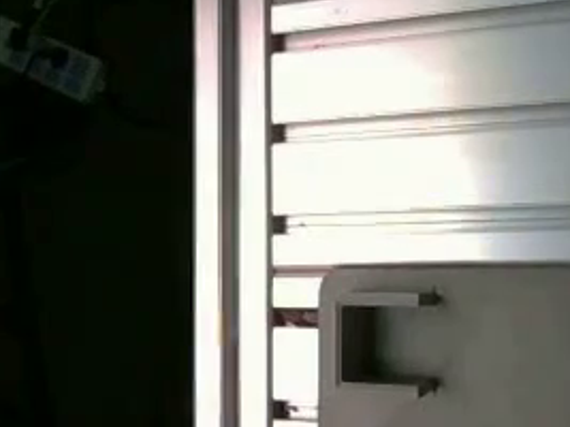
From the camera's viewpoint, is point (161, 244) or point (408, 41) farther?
point (161, 244)

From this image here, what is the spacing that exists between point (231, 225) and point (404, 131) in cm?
7.4

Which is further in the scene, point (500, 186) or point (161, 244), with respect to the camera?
point (161, 244)

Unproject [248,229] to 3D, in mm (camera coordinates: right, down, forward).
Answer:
(-14, 6, 329)

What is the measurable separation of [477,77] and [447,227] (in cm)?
5.5

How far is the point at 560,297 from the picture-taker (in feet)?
0.978

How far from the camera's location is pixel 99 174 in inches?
47.17

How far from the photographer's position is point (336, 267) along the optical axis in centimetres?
32.0

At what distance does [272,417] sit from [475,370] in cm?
7.9

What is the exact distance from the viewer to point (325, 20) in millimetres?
331

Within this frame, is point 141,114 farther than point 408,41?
Yes

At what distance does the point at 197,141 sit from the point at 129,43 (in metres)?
0.911

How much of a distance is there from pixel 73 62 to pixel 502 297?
1.028m

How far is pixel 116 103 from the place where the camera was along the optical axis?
1202 mm

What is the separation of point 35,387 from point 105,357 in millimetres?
121

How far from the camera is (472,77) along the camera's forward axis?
319 millimetres

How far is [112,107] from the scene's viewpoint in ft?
3.948

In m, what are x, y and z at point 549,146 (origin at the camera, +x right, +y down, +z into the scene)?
(0.094, -0.024, 0.315)

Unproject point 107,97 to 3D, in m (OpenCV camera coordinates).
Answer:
(-0.255, -0.167, 1.208)

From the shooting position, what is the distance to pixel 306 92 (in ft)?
1.083

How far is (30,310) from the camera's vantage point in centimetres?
120.1
